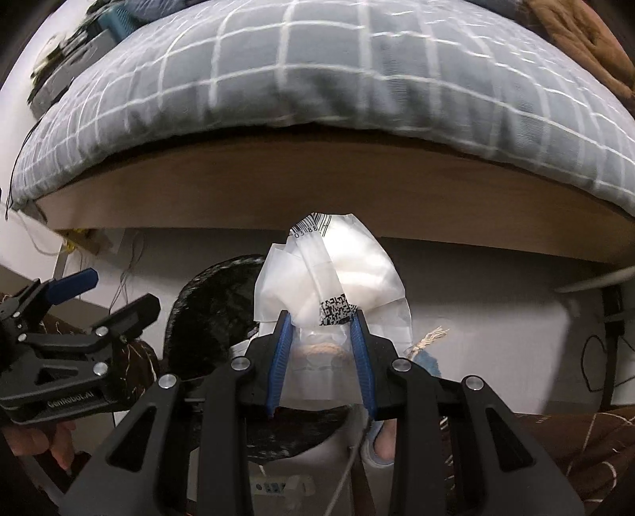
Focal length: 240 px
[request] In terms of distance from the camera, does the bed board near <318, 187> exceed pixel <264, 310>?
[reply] Yes
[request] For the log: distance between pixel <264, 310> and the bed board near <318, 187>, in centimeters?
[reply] 15.7 centimeters
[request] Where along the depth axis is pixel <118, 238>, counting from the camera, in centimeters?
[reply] 67.4 centimeters
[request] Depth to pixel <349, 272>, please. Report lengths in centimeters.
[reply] 12.0 centimeters
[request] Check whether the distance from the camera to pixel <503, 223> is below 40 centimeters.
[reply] Yes
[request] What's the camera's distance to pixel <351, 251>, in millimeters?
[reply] 124 millimeters
